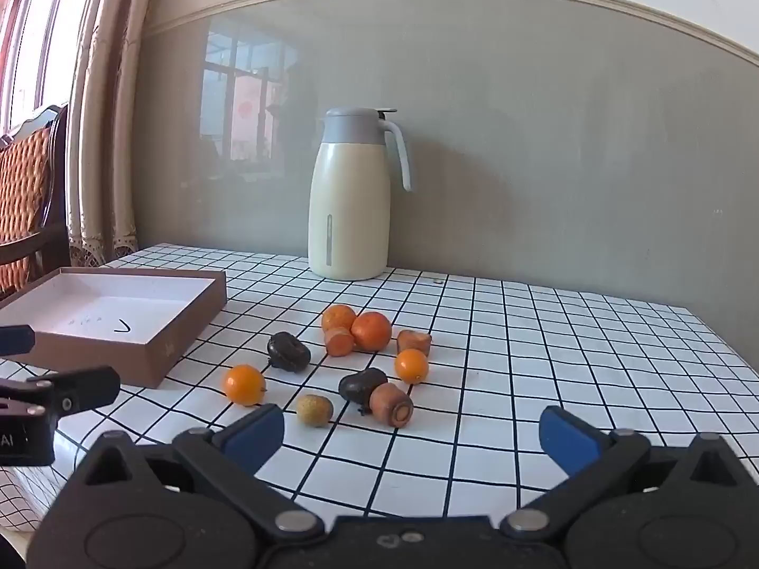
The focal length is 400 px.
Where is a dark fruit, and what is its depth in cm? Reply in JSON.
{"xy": [286, 353], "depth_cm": 35.2}
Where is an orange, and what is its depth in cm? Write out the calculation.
Position in the image: (409, 365)
Edges: (411, 348), (411, 383)
Span in pixels = 383 − 348 = 35 px
Actual span ≈ 3.2 cm
Distance = focal length × actual span ÷ span in pixels = 400 × 3.2 ÷ 35 = 36.6 cm
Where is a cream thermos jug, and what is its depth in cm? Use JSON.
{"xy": [350, 184], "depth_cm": 56.6}
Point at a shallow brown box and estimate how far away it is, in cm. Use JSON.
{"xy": [127, 319], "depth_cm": 41.4}
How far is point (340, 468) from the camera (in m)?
0.256
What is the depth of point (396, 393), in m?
0.300
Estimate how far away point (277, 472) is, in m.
0.244
